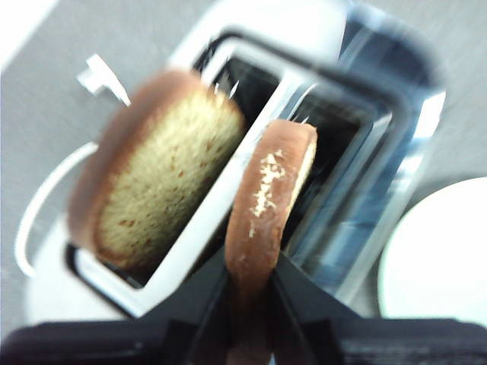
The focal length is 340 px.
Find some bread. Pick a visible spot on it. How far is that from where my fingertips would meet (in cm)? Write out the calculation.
Where the fingertips would meet: pixel (249, 252), depth: about 13.3 cm
Bread: pixel (164, 148), depth: about 18.1 cm
Forward = object depth - fingertip depth = 18.1 - 13.3 = 4.8 cm
Right of the fingertips: about -4.4 cm
Down from the fingertips: about -4.5 cm
Total distance = sqrt(forward^2 + right^2 + down^2) = sqrt(4.8^2 + (-4.4)^2 + (-4.5)^2) = 7.9 cm
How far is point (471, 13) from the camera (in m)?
0.378
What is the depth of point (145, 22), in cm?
46.5
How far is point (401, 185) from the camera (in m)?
0.176
